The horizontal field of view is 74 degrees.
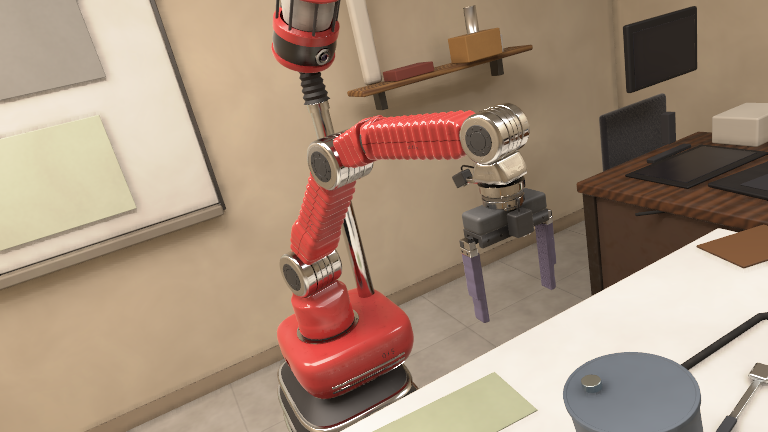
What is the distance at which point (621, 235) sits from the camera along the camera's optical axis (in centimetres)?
220.7

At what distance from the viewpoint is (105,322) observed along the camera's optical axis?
2394 millimetres

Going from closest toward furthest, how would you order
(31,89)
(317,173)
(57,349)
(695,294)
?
(317,173) < (695,294) < (31,89) < (57,349)

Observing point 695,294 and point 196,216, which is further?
point 196,216

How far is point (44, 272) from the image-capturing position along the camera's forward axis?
2174mm

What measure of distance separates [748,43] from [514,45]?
121.2 cm

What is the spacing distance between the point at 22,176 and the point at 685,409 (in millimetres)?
2393

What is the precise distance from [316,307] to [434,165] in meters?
1.839

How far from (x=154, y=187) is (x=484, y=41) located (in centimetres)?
175.3

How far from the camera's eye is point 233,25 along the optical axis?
2365mm

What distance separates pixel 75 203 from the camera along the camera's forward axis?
2205 mm

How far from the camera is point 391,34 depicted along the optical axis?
271.9 centimetres

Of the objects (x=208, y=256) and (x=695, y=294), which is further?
(x=208, y=256)

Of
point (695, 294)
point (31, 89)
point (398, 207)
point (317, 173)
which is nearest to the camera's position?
point (317, 173)

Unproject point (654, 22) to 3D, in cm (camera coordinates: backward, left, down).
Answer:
(-214.8, -113.5, -81.2)

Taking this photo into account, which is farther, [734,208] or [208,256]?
[208,256]

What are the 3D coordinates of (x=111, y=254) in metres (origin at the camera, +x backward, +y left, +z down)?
(-2.343, 1.247, 0.176)

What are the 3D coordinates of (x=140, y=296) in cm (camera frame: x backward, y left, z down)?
(-243.8, 116.0, 38.3)

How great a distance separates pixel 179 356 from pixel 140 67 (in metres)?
1.401

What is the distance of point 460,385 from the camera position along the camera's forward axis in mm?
1214

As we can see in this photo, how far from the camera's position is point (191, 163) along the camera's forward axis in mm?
2394

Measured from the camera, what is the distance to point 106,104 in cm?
219.1

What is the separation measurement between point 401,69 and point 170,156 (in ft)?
3.794
